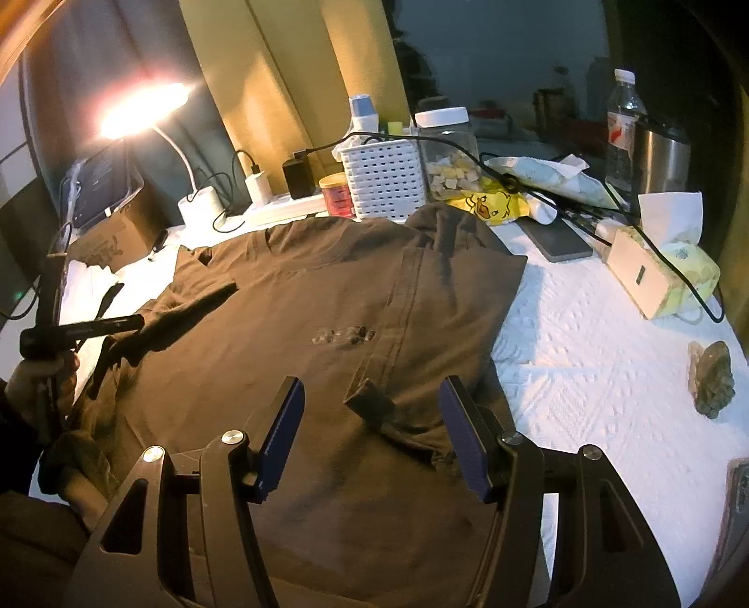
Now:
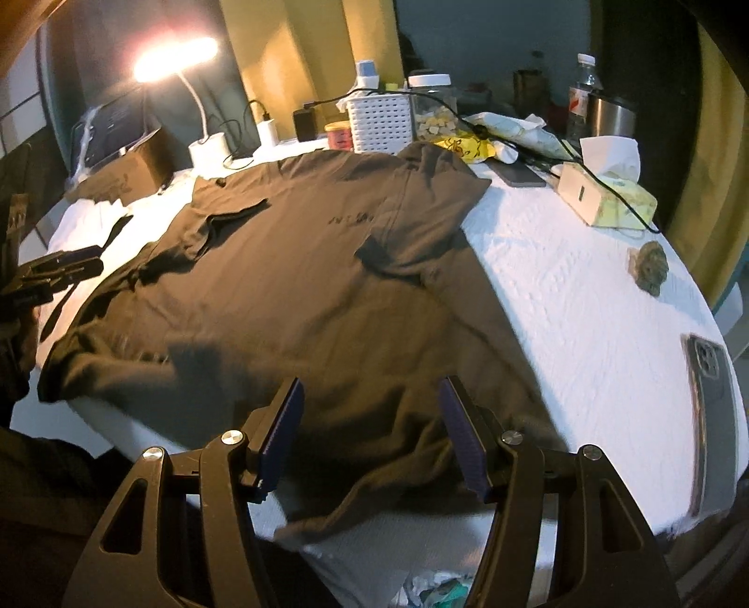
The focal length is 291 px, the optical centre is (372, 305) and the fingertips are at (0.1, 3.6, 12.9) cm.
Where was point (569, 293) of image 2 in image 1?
[620, 448]
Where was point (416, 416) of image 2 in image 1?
out of view
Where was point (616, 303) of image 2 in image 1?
[672, 442]
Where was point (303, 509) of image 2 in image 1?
out of view
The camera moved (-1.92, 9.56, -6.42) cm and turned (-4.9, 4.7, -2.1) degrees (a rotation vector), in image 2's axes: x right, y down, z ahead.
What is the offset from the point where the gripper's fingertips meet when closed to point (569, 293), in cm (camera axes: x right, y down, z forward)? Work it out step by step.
In image 1: (620, 448)
Lens distortion: too large to triangulate
Depth by eye ≈ 19.8 cm
Right of the camera ≈ 16.1 cm
Down from the camera ≈ -0.9 cm
From the fingertips = (right, down, depth) - fingertips = (16.1, -0.9, 19.8) - (0.1, 3.6, 12.9) = (16.0, -4.5, 6.9) cm
Between the fingers? no
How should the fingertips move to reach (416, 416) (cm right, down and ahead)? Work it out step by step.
In image 1: out of view, so can't triangulate
Depth by eye ≈ 13.6 cm
Right of the camera ≈ 2.2 cm
Down from the camera ≈ 5.6 cm
From the fingertips = (right, down, depth) - fingertips = (2.2, 5.6, 13.6) - (0.1, 3.6, 12.9) = (2.1, 2.0, 0.7) cm
Between the fingers? no
